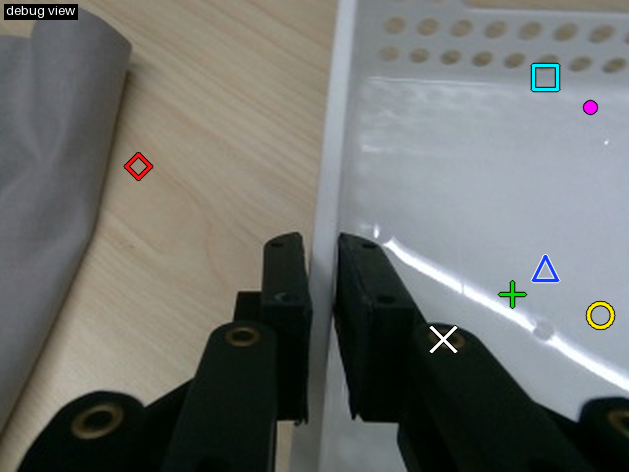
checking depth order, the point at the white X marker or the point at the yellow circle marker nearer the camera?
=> The point at the white X marker.
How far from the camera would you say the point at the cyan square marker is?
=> Approx. 203 millimetres.
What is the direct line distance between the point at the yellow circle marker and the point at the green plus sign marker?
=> Approx. 31 millimetres.
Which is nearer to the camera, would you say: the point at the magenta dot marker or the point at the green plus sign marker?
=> The point at the green plus sign marker.
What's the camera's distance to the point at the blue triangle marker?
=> Approx. 175 millimetres.
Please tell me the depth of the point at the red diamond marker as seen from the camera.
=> Approx. 194 millimetres.
